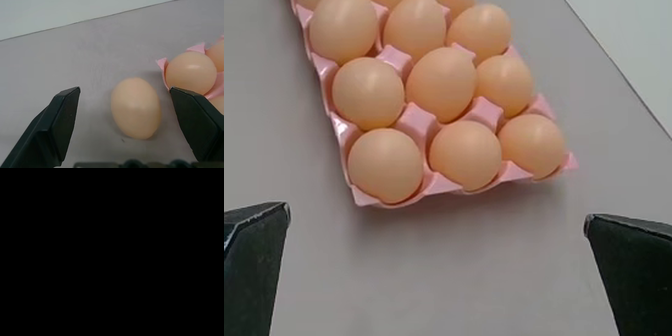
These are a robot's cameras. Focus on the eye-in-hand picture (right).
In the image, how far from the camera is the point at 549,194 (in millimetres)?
299

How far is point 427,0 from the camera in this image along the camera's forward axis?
12.45 inches

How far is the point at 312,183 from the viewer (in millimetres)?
260

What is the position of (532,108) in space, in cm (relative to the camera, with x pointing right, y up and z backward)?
(5.1, 3.7, -30.7)

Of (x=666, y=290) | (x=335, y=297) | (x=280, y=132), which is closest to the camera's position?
(x=666, y=290)

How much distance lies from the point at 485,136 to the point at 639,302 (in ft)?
0.59

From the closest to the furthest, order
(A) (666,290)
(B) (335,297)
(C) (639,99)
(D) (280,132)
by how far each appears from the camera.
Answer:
(A) (666,290)
(B) (335,297)
(D) (280,132)
(C) (639,99)

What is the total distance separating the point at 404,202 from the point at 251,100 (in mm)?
120

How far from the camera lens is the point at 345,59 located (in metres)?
0.28

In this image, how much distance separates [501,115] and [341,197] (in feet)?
0.35

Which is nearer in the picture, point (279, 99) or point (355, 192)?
point (355, 192)

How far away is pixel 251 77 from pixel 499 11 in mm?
168

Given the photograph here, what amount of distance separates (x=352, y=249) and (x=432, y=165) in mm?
61

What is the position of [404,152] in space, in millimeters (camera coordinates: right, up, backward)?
(-22, 8, -240)

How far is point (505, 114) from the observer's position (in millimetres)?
299

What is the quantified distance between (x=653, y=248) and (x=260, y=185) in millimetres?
215

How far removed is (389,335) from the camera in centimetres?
21.5

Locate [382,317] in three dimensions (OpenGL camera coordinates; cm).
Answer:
(-3.1, -6.9, -22.0)

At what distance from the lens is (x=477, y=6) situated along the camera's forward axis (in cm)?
33.2

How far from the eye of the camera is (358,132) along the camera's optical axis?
25.5 cm

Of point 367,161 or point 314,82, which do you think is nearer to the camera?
point 367,161

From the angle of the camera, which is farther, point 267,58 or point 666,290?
point 267,58

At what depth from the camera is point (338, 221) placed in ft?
0.81
